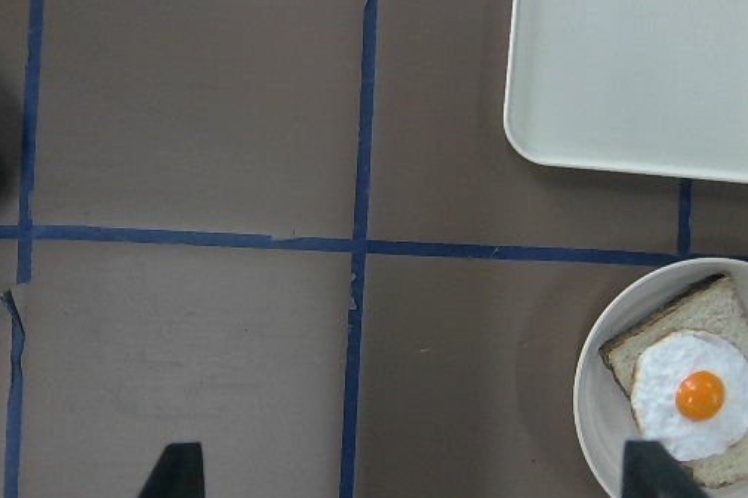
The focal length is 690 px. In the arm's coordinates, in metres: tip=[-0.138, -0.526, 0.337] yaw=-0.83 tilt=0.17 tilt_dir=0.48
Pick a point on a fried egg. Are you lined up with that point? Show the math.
Fried egg: at (696, 392)
Spot straight below the gripper: (355, 316)
Offset right in the picture ≈ 0.233 m
Offset up in the picture ≈ -0.055 m
Picture right, in the arm's axes = (cos(yaw), sin(yaw)) = (cos(-0.83), sin(-0.83)) = (0.675, -0.738)
Picture up, in the arm's axes = (-sin(yaw), cos(yaw)) = (0.738, 0.675)
Move = offset right × picture right + offset up × picture up = 0.233 × (0.675, -0.738) + (-0.055) × (0.738, 0.675) = (0.117, -0.209) m
Target = tip + move = (-0.138, -0.526) + (0.117, -0.209) = (-0.021, -0.735) m
Distance to move = √(0.117² + (-0.209)²) = 0.240 m
Lined up (within 0.02 m)? 0.240 ≥ 0.02, so no
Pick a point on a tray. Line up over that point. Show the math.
Tray: at (667, 55)
Spot straight below the gripper: (355, 316)
Offset right in the picture ≈ 0.233 m
Offset up in the picture ≈ 0.187 m
Picture right, in the arm's axes = (cos(yaw), sin(yaw)) = (cos(-0.83), sin(-0.83)) = (0.675, -0.738)
Picture up, in the arm's axes = (-sin(yaw), cos(yaw)) = (0.738, 0.675)
Move = offset right × picture right + offset up × picture up = 0.233 × (0.675, -0.738) + 0.187 × (0.738, 0.675) = (0.295, -0.046) m
Target = tip + move = (-0.138, -0.526) + (0.295, -0.046) = (0.157, -0.572) m
Distance to move = √(0.295² + (-0.046)²) = 0.299 m
Already lined up (within 0.02 m)? 0.299 ≥ 0.02, so no
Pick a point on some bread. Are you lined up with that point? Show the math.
Bread: at (710, 306)
Spot straight below the gripper: (355, 316)
Offset right in the picture ≈ 0.251 m
Offset up in the picture ≈ 0.003 m
Picture right, in the arm's axes = (cos(yaw), sin(yaw)) = (cos(-0.83), sin(-0.83)) = (0.675, -0.738)
Picture up, in the arm's axes = (-sin(yaw), cos(yaw)) = (0.738, 0.675)
Move = offset right × picture right + offset up × picture up = 0.251 × (0.675, -0.738) + 0.003 × (0.738, 0.675) = (0.172, -0.183) m
Target = tip + move = (-0.138, -0.526) + (0.172, -0.183) = (0.034, -0.709) m
Distance to move = √(0.172² + (-0.183)²) = 0.251 m
Lined up (within 0.02 m)? 0.251 ≥ 0.02, so no
